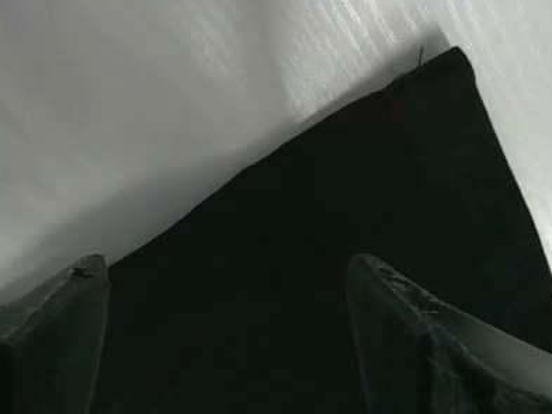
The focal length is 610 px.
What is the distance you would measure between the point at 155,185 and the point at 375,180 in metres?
0.07

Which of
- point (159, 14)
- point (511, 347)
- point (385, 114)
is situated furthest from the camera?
point (385, 114)

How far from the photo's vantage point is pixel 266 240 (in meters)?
0.18

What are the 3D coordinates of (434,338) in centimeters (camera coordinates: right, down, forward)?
(2.4, 2.0, 9.3)

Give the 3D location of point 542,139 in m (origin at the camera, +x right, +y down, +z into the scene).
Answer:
(0.083, -0.021, 0.195)

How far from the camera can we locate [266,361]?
8.17 inches

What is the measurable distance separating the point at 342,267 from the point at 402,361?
95mm

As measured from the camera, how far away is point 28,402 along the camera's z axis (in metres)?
0.09

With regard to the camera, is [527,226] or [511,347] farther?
[527,226]

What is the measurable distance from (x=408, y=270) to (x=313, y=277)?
0.109 feet

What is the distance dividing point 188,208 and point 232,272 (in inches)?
1.04

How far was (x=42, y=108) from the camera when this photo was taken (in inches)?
5.77

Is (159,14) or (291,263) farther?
(291,263)

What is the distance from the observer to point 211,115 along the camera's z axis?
0.527ft

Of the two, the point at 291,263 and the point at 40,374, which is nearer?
the point at 40,374

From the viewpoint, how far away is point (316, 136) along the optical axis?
17.1 centimetres

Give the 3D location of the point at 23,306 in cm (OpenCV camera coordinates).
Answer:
(-4.5, 1.8, 10.5)

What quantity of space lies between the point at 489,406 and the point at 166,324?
133mm

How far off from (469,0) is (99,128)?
104 mm

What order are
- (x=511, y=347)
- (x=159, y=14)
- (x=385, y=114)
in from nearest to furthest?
(x=511, y=347) < (x=159, y=14) < (x=385, y=114)

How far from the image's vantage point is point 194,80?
154 millimetres

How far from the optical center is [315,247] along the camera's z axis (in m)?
0.19

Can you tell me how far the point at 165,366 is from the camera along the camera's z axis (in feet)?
0.64
